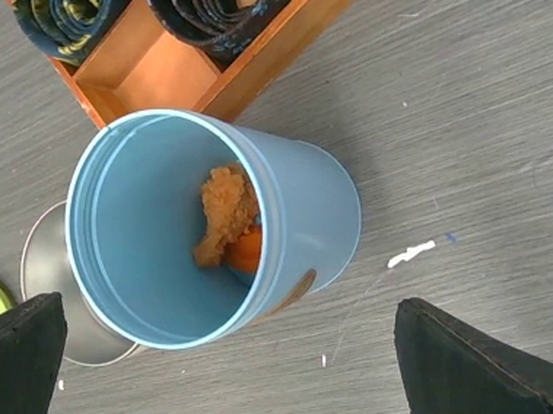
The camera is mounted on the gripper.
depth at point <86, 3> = 40.7 cm
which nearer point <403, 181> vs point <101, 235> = point <101, 235>
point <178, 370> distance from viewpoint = 42.2 cm
